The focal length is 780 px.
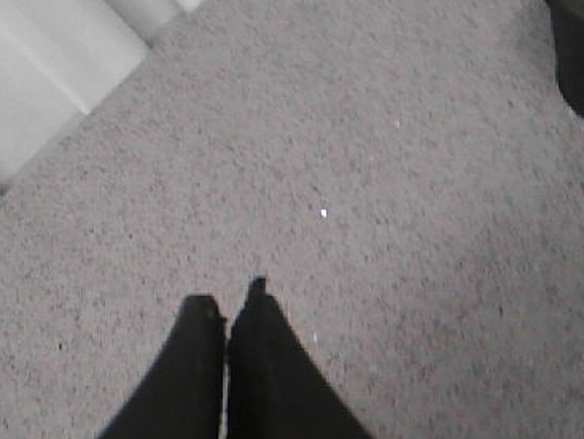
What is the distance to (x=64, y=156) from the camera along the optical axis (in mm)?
567

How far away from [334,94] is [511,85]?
109mm

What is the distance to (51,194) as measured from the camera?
0.557m

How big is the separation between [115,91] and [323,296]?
9.29 inches

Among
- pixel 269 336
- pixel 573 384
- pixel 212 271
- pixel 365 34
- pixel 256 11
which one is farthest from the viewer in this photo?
pixel 256 11

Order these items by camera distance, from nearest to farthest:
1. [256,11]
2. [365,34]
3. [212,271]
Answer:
[212,271]
[365,34]
[256,11]

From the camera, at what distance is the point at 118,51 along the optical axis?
1.820ft

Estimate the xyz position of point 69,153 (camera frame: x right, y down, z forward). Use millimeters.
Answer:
(-164, -48, 567)

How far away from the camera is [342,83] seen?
51.5 centimetres

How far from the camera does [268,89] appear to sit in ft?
1.745

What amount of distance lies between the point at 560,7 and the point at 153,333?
29.3 cm

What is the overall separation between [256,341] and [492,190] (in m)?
0.375

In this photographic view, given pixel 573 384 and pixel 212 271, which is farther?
pixel 212 271

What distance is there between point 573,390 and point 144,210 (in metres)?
0.277

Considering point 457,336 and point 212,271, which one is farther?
point 212,271

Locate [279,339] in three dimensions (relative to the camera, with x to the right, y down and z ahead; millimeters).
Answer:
(-2, 15, 99)

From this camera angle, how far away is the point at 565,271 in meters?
0.424

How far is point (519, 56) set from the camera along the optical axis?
1.580ft

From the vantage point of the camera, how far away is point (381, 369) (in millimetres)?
434

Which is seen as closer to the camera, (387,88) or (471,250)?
(471,250)

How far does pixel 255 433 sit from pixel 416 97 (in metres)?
0.427

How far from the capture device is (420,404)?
421 mm

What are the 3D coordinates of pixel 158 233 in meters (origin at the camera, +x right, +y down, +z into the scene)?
(-0.088, 0.009, 0.515)
